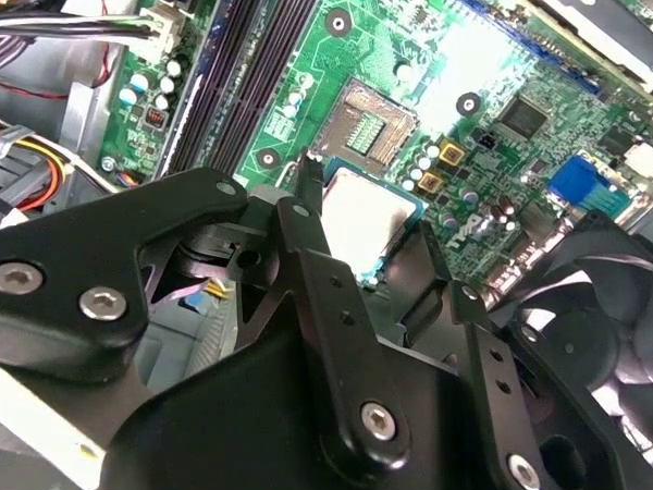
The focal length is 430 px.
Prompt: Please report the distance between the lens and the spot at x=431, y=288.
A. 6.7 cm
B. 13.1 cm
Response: B. 13.1 cm

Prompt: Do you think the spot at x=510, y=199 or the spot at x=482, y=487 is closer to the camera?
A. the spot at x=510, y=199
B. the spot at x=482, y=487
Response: B. the spot at x=482, y=487

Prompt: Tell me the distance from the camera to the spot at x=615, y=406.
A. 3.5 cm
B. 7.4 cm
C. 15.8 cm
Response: C. 15.8 cm

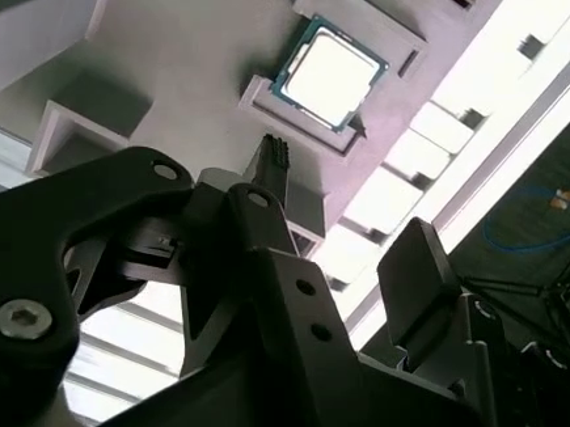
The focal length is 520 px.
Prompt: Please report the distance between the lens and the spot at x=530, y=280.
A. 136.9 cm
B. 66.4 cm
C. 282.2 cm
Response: A. 136.9 cm

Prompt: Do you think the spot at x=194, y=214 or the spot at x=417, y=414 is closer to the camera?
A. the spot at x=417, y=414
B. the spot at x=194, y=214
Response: A. the spot at x=417, y=414

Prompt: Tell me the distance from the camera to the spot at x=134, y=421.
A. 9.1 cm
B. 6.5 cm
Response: B. 6.5 cm

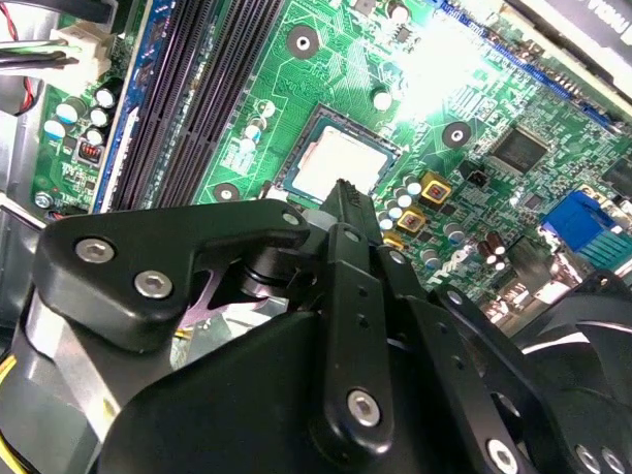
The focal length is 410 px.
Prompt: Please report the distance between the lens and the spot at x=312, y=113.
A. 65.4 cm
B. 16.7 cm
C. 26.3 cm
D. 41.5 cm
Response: B. 16.7 cm

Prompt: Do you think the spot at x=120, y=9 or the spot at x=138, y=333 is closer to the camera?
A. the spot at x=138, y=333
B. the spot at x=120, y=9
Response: A. the spot at x=138, y=333

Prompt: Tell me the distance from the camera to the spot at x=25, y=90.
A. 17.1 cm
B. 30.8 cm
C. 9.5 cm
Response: A. 17.1 cm

